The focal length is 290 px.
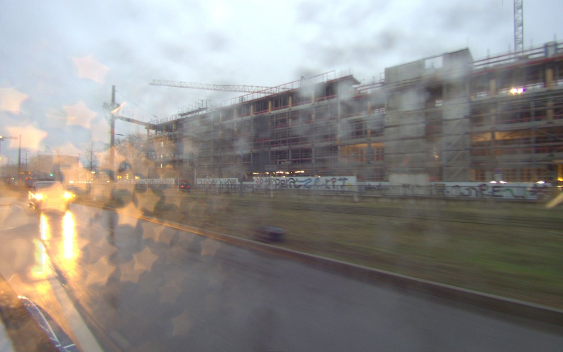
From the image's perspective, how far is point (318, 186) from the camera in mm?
44792

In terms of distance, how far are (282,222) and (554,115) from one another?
38.6 m

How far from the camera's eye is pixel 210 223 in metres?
10.8

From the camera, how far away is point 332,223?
12276 millimetres

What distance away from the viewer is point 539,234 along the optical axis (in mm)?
10118

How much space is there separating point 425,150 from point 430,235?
1467 inches

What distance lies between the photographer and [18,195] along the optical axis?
140ft

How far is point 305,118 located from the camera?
54.5 metres

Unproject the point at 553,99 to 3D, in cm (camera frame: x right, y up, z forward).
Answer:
(3016, 796, 3196)

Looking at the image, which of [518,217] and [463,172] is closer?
[518,217]

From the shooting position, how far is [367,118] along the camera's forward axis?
156 feet

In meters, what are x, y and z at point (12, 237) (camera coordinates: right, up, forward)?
(-7.64, -1.75, 8.45)

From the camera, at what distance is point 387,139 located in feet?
148

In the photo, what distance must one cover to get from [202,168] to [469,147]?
5589 cm

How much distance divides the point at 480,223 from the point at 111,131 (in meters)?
26.9

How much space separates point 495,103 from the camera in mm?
36763

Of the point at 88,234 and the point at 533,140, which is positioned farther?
the point at 533,140

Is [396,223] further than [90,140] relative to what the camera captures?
No

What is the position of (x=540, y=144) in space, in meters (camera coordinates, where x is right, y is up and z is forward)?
(36.17, 4.11, 40.18)

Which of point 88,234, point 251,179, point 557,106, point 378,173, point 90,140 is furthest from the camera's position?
point 251,179

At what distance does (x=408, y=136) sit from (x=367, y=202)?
20488 mm

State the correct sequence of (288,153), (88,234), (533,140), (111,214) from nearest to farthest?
(88,234) → (111,214) → (533,140) → (288,153)

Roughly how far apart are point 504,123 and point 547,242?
35.7 meters
